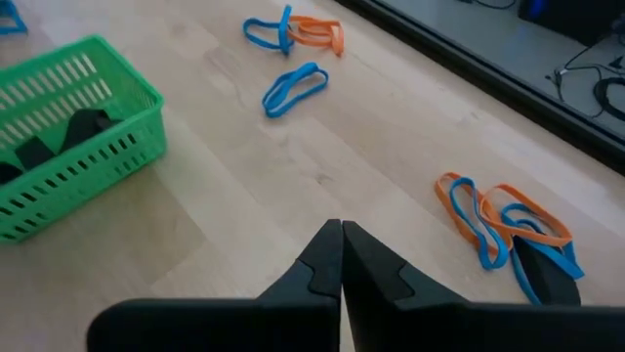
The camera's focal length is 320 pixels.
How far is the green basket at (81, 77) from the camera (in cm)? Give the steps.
True size ≈ 11.5 cm
Edges: (18, 64), (96, 194)
Size in the image = sqrt((96 - 18)^2 + (194 - 64)^2) = 152 px
Distance = focal length * true size / size in the image = 320 * 11.5 / 152 = 24.2 cm
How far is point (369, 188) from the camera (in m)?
0.257
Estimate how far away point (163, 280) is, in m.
0.212
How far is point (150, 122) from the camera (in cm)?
22.6
